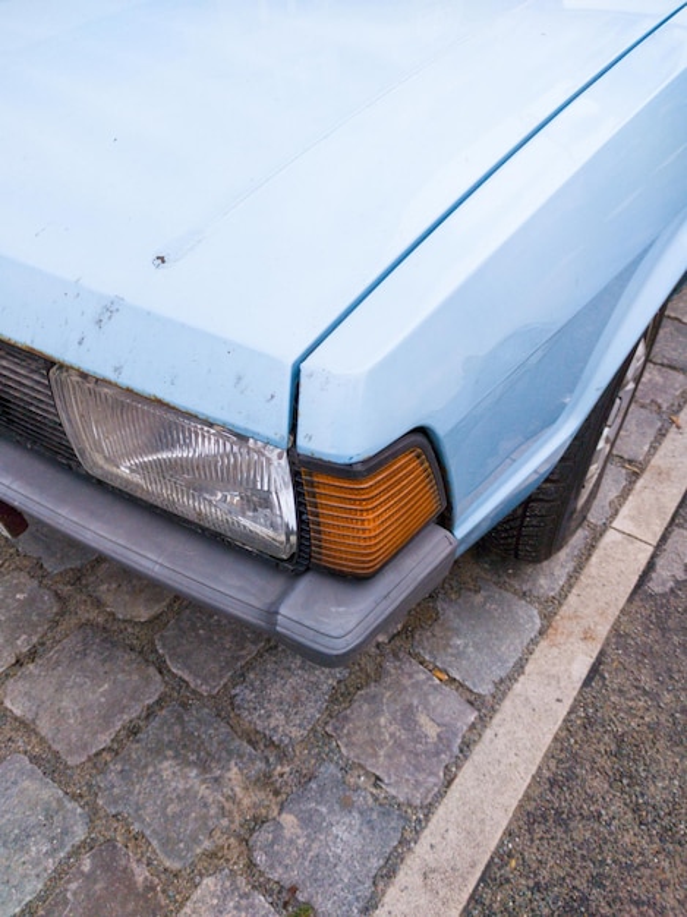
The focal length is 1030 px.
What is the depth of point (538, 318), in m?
1.08
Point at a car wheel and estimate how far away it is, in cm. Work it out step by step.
Location: (574, 469)
Edges: (519, 557), (662, 311)
Span in the image = √((662 - 519)² + (557 - 311)²) = 285 px
Real span ≈ 38.7 cm
Distance from the camera = focal length × real span / span in the image = 1030 × 38.7 / 285 = 139.9 cm
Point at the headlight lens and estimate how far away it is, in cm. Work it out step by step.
Location: (179, 463)
Edges: (53, 390), (296, 531)
Span in the image = √((296 - 53)² + (531 - 390)²) = 281 px
Real span ≈ 29.1 cm
Distance from the camera = focal length × real span / span in the image = 1030 × 29.1 / 281 = 106.7 cm
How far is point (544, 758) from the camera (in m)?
1.30
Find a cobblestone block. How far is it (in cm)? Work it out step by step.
Location: (182, 782)
Edges: (132, 822), (238, 739)
Span in the image = √((238 - 132)² + (822 - 739)²) = 135 px
Real span ≈ 16.7 cm
Distance from the camera = focal length × real span / span in the image = 1030 × 16.7 / 135 = 127.4 cm
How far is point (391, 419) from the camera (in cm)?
97.7
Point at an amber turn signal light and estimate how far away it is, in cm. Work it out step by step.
Location: (371, 506)
Edges: (311, 550), (435, 460)
Span in the image = √((435 - 311)² + (550 - 460)²) = 153 px
Real span ≈ 15.3 cm
Distance from the camera = focal length × real span / span in the image = 1030 × 15.3 / 153 = 103.0 cm
